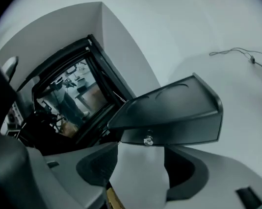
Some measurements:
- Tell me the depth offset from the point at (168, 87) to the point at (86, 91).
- ~90.1 centimetres.
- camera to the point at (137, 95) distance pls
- ~58.2 centimetres.
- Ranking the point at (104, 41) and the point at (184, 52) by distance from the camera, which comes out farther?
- The point at (184, 52).
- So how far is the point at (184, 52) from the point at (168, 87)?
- ~72.8 centimetres.
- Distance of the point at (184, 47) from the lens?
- ~49.7 centimetres.
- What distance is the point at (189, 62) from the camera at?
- ~43.3 centimetres.
